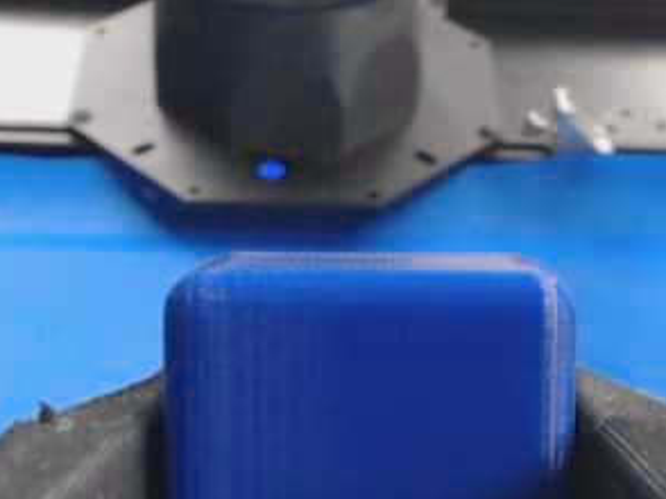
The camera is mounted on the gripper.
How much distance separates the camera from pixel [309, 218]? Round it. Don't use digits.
Sixty-four centimetres.

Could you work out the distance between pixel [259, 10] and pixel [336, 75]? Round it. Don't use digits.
Five centimetres.

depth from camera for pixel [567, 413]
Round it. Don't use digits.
Fourteen centimetres.

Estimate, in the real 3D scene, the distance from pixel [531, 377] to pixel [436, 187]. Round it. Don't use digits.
Fifty-two centimetres.

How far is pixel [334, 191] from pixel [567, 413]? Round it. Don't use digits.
Fifty centimetres.

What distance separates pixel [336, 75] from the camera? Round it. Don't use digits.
Sixty-four centimetres.

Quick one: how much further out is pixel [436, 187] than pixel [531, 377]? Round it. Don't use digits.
Fifty-two centimetres.

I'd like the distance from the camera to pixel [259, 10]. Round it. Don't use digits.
Sixty-one centimetres.

